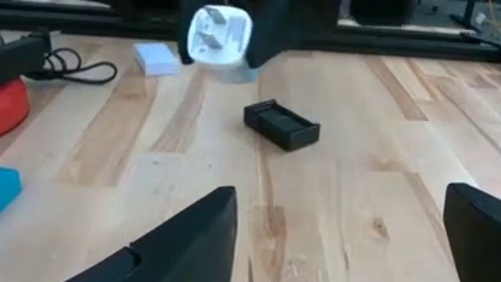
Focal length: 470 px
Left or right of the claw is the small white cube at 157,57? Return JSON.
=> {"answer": "left"}
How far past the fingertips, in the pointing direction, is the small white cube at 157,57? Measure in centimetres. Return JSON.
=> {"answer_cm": 39.4}
